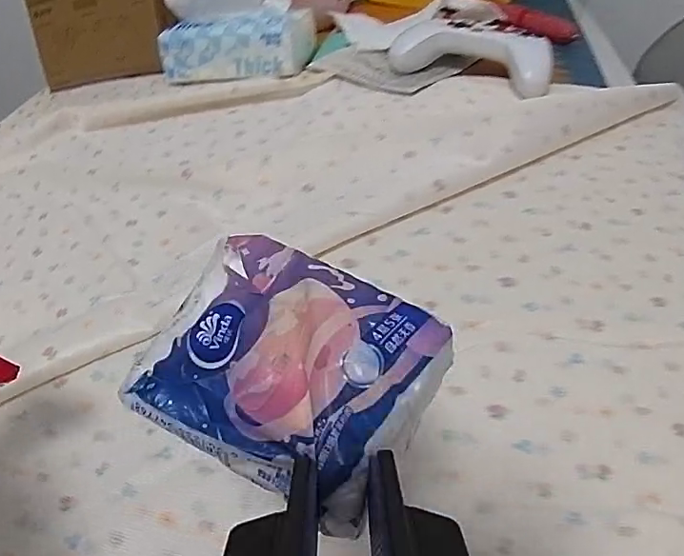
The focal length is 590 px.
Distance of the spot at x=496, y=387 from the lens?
approx. 26.3 cm
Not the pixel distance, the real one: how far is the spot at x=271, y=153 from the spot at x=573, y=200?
approx. 21.1 cm
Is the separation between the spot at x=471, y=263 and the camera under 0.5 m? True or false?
true
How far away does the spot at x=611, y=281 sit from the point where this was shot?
approx. 31.1 cm
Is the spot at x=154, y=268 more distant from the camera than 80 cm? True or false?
false
